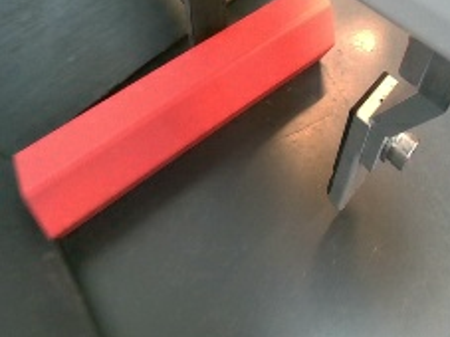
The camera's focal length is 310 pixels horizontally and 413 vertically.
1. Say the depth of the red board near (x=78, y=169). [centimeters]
11.9 cm
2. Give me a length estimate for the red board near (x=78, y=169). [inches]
5.8 in
